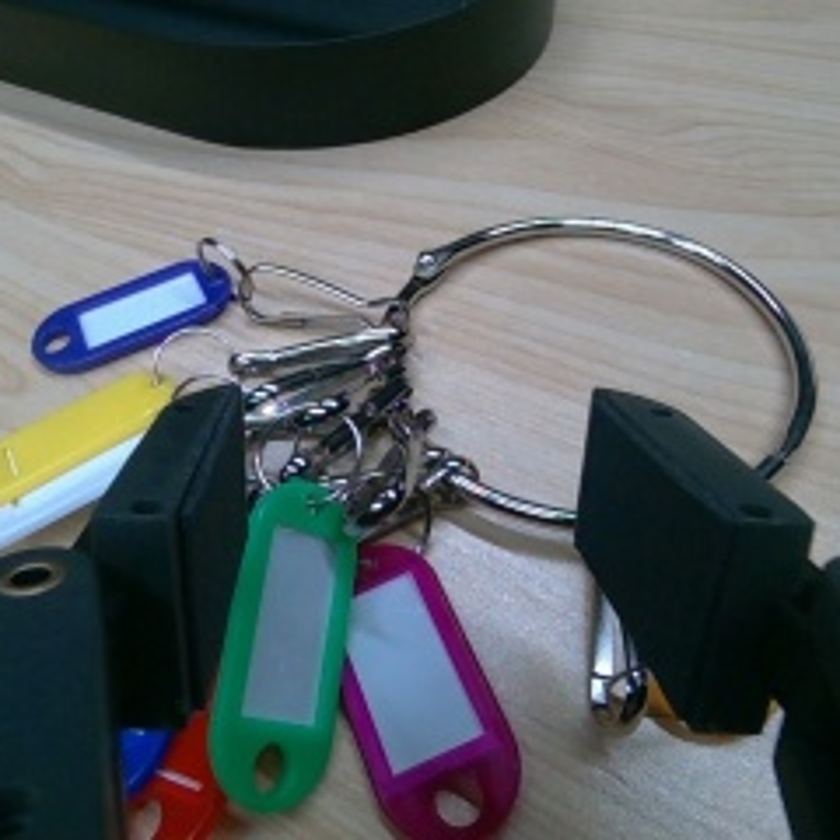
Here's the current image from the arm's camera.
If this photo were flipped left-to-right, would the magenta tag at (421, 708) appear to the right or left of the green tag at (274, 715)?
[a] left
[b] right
a
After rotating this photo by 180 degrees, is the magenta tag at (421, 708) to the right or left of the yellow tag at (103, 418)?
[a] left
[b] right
a
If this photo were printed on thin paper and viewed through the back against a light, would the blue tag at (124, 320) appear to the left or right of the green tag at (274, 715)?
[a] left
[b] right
b
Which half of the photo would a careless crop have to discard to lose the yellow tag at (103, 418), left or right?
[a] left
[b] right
a
